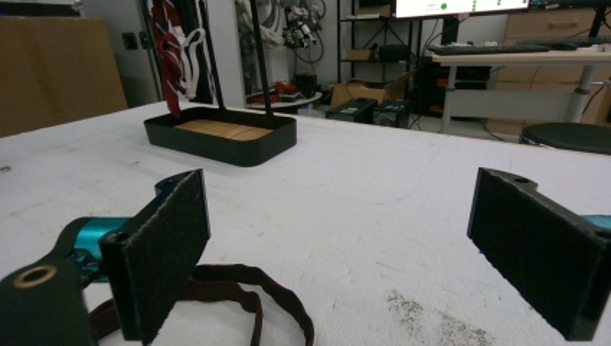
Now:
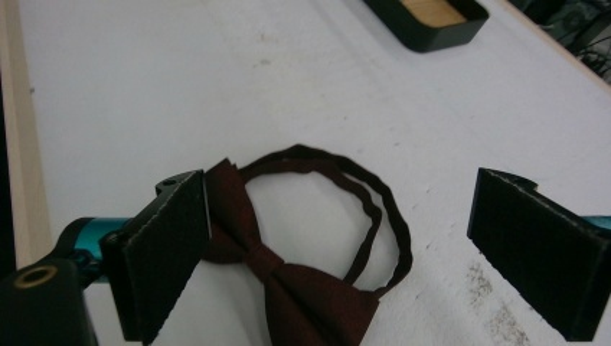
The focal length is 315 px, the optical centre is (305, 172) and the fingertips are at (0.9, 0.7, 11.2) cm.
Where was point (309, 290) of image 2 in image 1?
out of view
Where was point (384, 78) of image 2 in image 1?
[229, 193]
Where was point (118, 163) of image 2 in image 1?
out of view
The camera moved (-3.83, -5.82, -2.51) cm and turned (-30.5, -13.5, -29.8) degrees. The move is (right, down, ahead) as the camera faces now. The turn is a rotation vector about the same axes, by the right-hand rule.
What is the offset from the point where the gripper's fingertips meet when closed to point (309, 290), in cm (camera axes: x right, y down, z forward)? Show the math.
In image 1: out of view, so can't triangulate
Depth ≈ 15.5 cm
Right of the camera = (x − centre x) × depth / focal length = (309 − 305) × 15.5 / 315 = 0.2 cm
Down from the camera = (y − centre y) × depth / focal length = (290 − 172) × 15.5 / 315 = 5.8 cm
From the fingertips = (right, down, depth) − fingertips = (0.2, 5.8, 15.5) − (0.9, 0.7, 11.2) = (-0.7, 5.1, 4.3) cm
Is that point where the fingertips would close? no
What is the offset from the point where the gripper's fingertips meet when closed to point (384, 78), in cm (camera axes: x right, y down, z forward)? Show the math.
In image 1: (229, 193)
Lens distortion: small
With the camera's turn undone = (229, 193) rotated by (30.5, 13.5, 29.8) degrees = (345, -4)
Disparity in y = -4 − 78 = -82 px
Pixels from centre = -4 − 172 = -176 px
Depth = (focal length × move down − pixels from centre × move ahead) / disparity = (315 × (-5.82) − (-176) × (-2.51)) / (-82) = (-1833.3 − 441.76) / (-82) = -2275.06 / (-82) = 27.7 cm
Right of the camera = (x − centre x) × depth / focal length = (384 − 305) × 27.7 / 315 = 6.9 cm
Down from the camera = (y − centre y) × depth / focal length = (78 − 172) × 27.7 / 315 = -8.3 cm
From the fingertips = (right, down, depth) − fingertips = (6.9, -8.3, 27.7) − (0.9, 0.7, 11.2) = (6.0, -9.0, 16.5) cm
Is that point where the fingertips would close? no
